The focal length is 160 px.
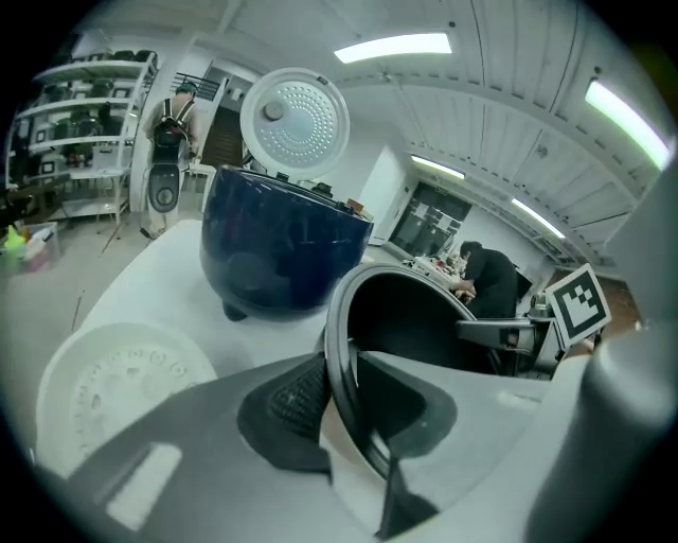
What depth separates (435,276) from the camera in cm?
163.1

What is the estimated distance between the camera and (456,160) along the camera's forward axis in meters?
2.435

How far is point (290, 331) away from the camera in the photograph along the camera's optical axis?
0.261 metres

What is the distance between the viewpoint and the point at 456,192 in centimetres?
339.9

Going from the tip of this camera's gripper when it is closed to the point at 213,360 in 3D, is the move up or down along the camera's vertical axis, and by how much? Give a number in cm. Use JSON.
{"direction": "down", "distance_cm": 5.8}

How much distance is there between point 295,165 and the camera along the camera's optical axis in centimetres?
33.4

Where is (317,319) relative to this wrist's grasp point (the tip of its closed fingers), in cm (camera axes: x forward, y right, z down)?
(20.3, -5.5, 3.9)

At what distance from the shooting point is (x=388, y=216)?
14.752 ft

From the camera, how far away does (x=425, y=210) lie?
176.27 inches

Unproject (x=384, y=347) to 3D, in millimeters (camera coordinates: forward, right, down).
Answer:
(169, 49, 84)

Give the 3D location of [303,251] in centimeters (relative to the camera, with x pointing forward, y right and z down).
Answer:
(16.8, -4.0, -2.4)

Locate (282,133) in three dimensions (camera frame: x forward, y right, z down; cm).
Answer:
(27.4, -12.9, -31.0)

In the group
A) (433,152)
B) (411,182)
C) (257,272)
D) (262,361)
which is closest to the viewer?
(257,272)

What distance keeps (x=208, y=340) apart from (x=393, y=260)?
4.802m

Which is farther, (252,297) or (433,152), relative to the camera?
(433,152)

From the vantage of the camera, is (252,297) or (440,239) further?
(440,239)

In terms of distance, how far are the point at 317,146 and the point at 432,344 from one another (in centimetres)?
46.8

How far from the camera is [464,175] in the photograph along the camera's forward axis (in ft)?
7.207

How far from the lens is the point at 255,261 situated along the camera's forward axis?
0.522ft

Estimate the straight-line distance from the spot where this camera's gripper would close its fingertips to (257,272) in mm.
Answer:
126

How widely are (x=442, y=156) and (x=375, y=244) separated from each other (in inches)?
121.04

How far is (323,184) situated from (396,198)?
7.613 feet

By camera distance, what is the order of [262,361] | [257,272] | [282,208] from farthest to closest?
[262,361], [257,272], [282,208]

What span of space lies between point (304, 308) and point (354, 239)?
11.1 cm

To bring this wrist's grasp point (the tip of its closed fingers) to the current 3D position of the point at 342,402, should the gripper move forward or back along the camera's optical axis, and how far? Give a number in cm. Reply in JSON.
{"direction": "back", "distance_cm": 3.1}

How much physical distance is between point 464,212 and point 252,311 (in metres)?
5.405

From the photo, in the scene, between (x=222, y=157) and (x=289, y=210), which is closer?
(x=289, y=210)
